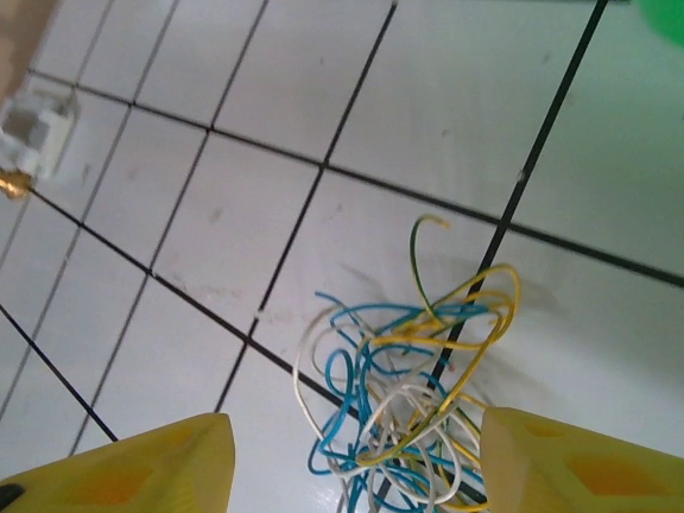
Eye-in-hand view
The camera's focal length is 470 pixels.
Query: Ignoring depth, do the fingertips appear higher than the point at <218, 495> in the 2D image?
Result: Yes.
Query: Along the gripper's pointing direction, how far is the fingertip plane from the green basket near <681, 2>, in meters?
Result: 0.104 meters.
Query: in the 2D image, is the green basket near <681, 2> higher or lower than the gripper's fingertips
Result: Higher.
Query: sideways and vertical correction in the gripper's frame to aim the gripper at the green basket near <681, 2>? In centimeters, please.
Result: 10.6 centimeters to the right, 8.0 centimeters up.
